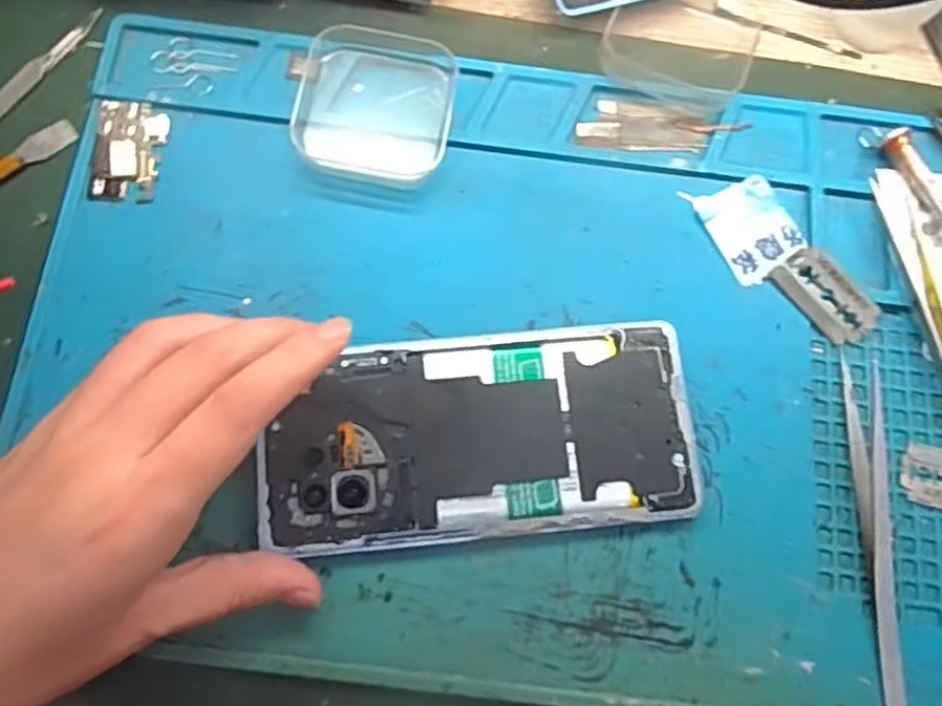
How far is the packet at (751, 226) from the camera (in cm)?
30.1
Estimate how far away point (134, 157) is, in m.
0.30
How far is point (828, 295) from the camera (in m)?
0.29
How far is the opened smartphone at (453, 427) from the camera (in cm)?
26.9
